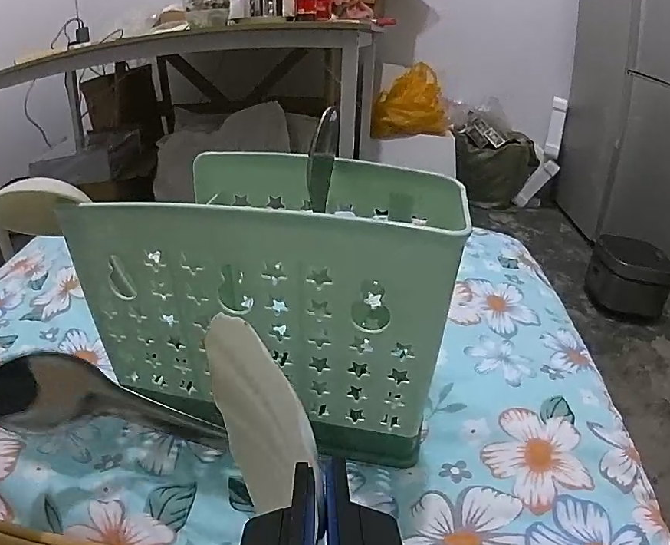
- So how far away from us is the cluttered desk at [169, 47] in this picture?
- about 93.0 cm
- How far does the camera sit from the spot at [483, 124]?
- about 189.3 cm
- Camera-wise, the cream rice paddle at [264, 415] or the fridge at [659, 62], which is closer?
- the cream rice paddle
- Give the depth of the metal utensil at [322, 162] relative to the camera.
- about 20.7 cm
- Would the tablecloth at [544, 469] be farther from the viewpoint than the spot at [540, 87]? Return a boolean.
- false
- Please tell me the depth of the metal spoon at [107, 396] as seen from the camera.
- about 20.3 cm
